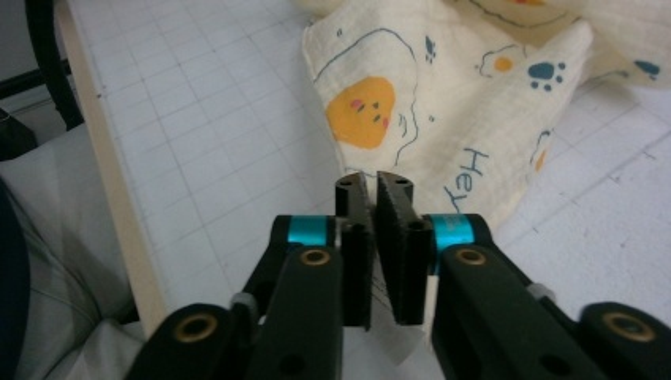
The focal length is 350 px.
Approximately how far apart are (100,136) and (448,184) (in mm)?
182

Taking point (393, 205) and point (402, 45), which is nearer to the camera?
point (393, 205)

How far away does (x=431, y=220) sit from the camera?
3.24 inches

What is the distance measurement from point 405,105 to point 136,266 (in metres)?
0.14

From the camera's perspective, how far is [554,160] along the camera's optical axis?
6.35 inches

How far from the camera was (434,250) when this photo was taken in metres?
0.08

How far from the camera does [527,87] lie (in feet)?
0.51

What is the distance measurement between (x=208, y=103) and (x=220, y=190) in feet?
0.20

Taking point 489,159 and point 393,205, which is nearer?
point 393,205

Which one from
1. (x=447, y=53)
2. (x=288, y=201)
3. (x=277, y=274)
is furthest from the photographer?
(x=447, y=53)

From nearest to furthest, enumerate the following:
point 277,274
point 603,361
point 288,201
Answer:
point 603,361 < point 277,274 < point 288,201

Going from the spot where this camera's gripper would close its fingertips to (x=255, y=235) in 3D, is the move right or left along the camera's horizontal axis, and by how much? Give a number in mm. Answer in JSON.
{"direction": "left", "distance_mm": 44}

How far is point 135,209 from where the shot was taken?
0.529 feet

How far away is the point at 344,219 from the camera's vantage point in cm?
8.6

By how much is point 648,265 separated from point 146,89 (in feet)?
0.86

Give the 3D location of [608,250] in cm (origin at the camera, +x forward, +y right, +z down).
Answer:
(13.7, 11.0, 2.5)

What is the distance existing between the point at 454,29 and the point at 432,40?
24 mm

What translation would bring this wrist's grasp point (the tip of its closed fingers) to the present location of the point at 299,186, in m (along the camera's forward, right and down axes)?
(0.050, -0.025, -0.008)

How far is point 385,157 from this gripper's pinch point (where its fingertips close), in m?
0.05

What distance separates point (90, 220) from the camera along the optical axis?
0.940 ft

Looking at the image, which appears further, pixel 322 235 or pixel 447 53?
pixel 447 53

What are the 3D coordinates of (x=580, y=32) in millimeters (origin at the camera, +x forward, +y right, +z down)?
(159, 114, -73)

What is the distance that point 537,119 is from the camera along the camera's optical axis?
0.489ft

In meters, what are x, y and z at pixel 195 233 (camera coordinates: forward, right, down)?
(0.152, -0.062, 0.020)

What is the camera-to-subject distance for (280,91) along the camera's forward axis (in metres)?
0.20

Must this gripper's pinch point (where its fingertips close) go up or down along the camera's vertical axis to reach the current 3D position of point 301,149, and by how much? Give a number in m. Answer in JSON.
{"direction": "up", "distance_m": 0.027}

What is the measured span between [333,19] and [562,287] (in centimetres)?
16.5
